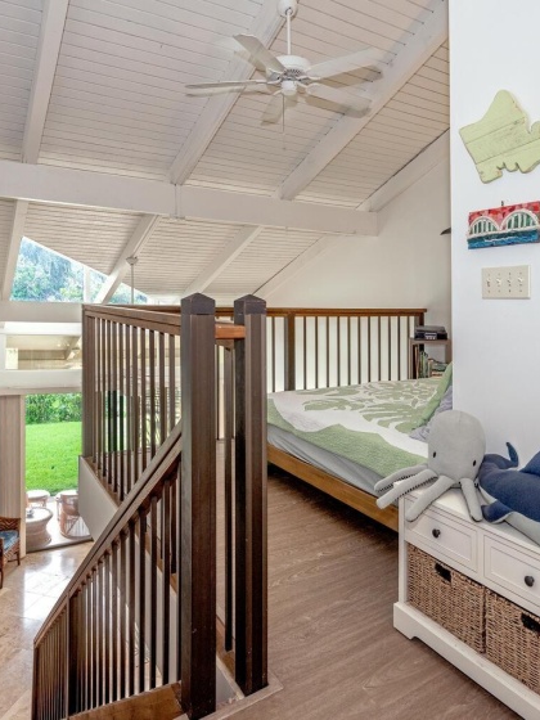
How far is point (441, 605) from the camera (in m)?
1.664
